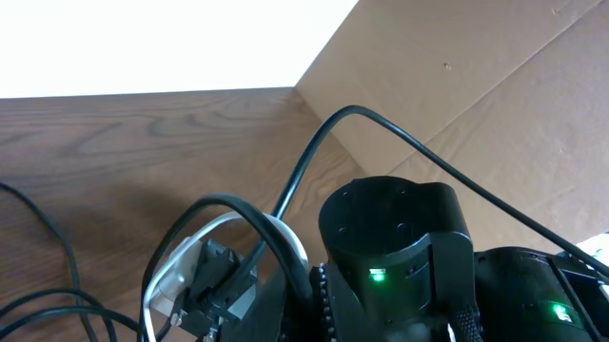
Question: Compute the norm of the vector from pixel x=485, y=221 to pixel x=283, y=66. Give it in centimeters. Use a full sentence.
Answer: The segment joining pixel x=485, y=221 and pixel x=283, y=66 has a length of 68 cm.

Question: From where this photo was taken, how far away is pixel x=67, y=32 in centimeters? Use a full sentence.
Answer: The estimated depth of pixel x=67, y=32 from the camera is 40 cm.

Question: What's the distance from my viewpoint to pixel x=174, y=321 in centimeters? Use a full sentence.
Answer: From the lens, pixel x=174, y=321 is about 15 cm away.

Question: For this image, is pixel x=283, y=66 less than 40 cm away from the camera?
Answer: Nope

Question: How far into the scene is pixel x=485, y=221, counting from the camera in centimeters? Use a full sentence.
Answer: Measured from the camera, pixel x=485, y=221 is 81 cm away.

Question: the depth at pixel x=354, y=209 in centimeters? Use a full sentence.
Answer: Seen from the camera, pixel x=354, y=209 lies at a depth of 15 cm.

Question: Which is further into the scene, pixel x=38, y=210 or pixel x=208, y=219? Use a full sentence.
Answer: Between pixel x=38, y=210 and pixel x=208, y=219, the greater distance from the camera belongs to pixel x=208, y=219.

